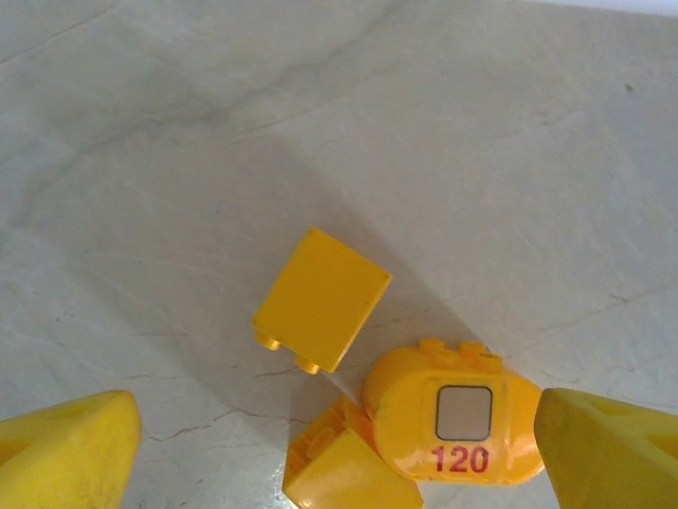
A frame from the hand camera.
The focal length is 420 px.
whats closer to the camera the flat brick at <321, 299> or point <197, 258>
flat brick at <321, 299>

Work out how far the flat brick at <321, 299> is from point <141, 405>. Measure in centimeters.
9.2

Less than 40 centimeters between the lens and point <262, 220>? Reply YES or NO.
YES.

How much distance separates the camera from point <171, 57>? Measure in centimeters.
16.1

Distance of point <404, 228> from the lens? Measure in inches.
6.6

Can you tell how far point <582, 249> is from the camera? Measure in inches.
6.7

